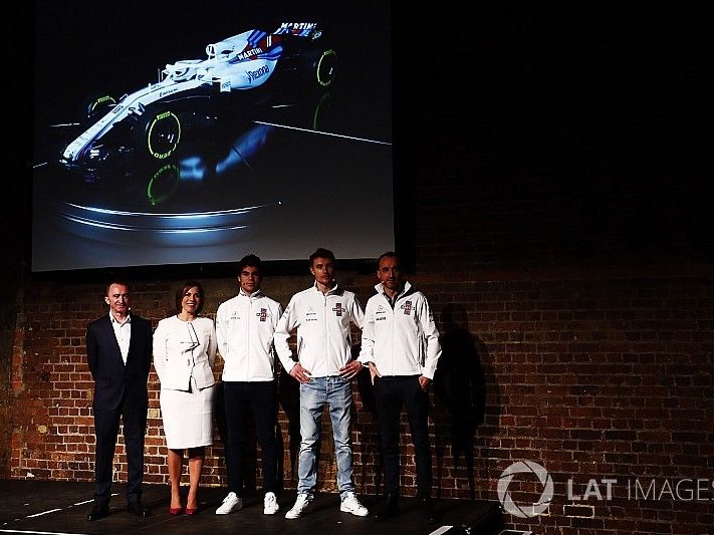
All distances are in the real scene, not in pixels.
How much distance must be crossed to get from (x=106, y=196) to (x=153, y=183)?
1.40ft

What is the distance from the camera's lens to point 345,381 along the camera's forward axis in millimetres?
5226

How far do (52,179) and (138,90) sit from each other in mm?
1019

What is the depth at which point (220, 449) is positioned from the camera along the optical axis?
6.36 metres

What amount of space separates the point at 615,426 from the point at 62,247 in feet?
14.4

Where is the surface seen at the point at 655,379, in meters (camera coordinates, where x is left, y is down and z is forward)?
(-1.90, 0.72, 5.42)

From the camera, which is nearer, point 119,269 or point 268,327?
point 268,327

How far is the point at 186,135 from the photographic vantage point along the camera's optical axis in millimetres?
6501

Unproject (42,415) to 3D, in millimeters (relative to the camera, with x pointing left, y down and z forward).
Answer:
(2554, 1200, 6788)

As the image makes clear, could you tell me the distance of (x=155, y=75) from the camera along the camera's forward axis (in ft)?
21.8

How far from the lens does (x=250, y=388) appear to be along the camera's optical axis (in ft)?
17.4

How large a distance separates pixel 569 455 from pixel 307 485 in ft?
5.71

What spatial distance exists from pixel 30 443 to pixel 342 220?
126 inches

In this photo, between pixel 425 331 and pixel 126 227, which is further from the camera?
pixel 126 227

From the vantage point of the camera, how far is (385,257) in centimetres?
525

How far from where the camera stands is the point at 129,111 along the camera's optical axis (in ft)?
21.9

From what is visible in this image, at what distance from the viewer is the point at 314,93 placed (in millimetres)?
6178

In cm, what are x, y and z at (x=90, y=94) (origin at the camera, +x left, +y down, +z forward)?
(217, -141, 681)

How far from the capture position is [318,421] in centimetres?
530

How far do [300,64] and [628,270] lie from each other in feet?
9.05

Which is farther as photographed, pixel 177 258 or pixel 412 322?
pixel 177 258
